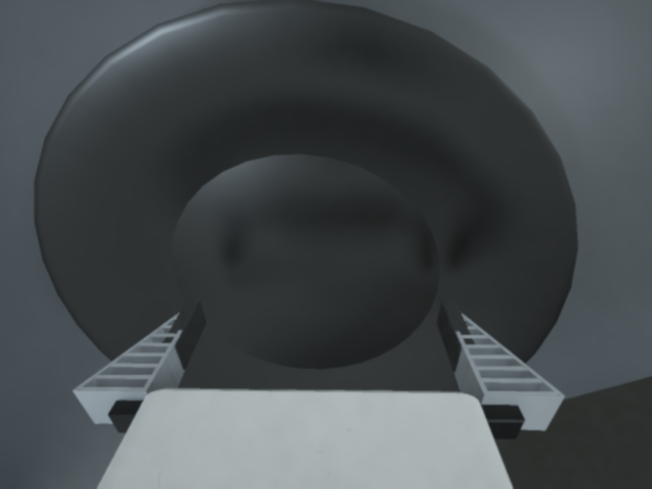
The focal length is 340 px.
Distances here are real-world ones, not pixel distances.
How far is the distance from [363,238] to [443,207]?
0.039 metres

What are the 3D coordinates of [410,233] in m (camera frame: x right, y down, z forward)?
(0.040, -0.005, 0.158)

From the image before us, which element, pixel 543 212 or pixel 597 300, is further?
pixel 597 300

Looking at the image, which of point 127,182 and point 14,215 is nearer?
point 127,182

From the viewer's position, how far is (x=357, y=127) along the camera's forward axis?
128 millimetres

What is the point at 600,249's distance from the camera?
0.161 metres

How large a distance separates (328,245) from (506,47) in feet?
0.343

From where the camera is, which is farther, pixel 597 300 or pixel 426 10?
pixel 597 300

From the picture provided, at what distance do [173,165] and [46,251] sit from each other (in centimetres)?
7.4

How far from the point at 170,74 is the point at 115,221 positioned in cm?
7.6

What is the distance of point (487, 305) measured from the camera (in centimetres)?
16.8

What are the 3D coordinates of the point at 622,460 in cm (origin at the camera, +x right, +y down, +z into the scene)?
(38.2, 27.9, 43.2)

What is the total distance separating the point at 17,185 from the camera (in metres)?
0.161

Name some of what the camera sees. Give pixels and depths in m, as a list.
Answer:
- plate [304,199]: 0.152 m

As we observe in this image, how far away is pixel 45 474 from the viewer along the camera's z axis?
335mm

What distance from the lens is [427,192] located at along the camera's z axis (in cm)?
14.3

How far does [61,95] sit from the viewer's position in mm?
137

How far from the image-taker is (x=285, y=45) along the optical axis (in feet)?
0.351
